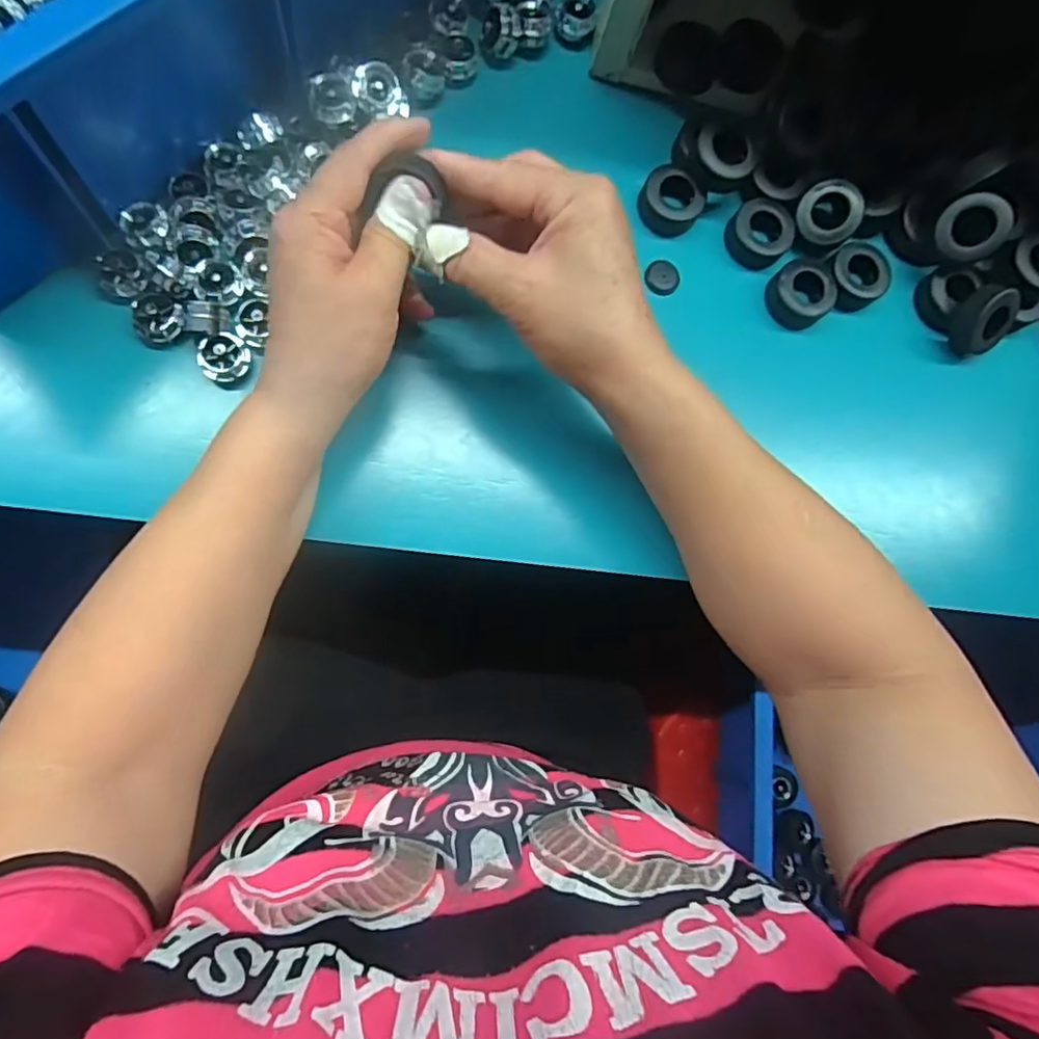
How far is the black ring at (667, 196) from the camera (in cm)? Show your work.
Edges: (689, 173), (649, 230)
Physical size ≈ 4.2 cm
Size in the image = √((689 - 649)² + (230 - 173)²) = 70 px
Focal length ≈ 610 px
Distance from the camera = focal length × physical size / size in the image = 610 × 4.2 / 70 = 36.6 cm
